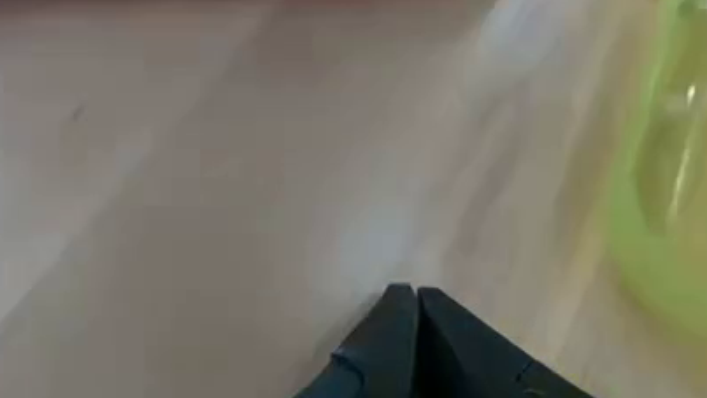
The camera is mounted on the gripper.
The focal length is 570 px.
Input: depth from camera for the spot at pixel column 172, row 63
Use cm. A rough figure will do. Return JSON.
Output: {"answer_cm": 12}
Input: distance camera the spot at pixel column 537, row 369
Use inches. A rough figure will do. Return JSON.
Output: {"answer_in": 3}
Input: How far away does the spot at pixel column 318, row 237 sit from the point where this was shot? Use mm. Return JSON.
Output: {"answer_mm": 113}
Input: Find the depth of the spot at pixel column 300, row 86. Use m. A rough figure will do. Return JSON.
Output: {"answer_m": 0.12}
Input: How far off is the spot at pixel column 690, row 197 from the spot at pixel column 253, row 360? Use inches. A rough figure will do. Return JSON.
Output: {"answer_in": 4}
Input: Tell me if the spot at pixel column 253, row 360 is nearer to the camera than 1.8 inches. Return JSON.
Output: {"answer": false}
